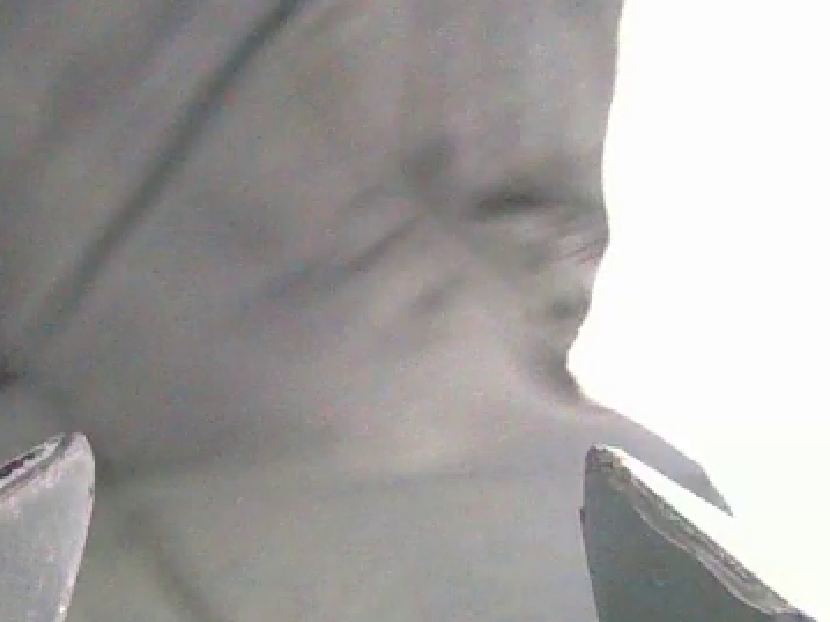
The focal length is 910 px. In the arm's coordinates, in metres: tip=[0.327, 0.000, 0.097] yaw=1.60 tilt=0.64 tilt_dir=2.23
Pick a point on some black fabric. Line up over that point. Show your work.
Black fabric: at (190, 153)
Going straight down, the gripper lands at: (153, 266)
Error right in the image ≈ 0.012 m
Error up in the image ≈ 0.026 m
Image right, in the arm's axes = (cos(yaw), sin(yaw)) = (cos(1.60), sin(1.60)) = (-0.029, 1.000)
Image up, in the arm's axes = (-sin(yaw), cos(yaw)) = (-1.000, -0.029)
Move = error right × image right + error up × image up = 0.012 × (-0.029, 1.000) + 0.026 × (-1.000, -0.029) = (-0.026, 0.011) m
Goal = tip + move = (0.327, 0.000) + (-0.026, 0.011) = (0.301, 0.011) m
Distance to move = √((-0.026)² + 0.011²) = 0.028 m
Lined up already (within 0.02 m)? 0.028 ≥ 0.02, so no
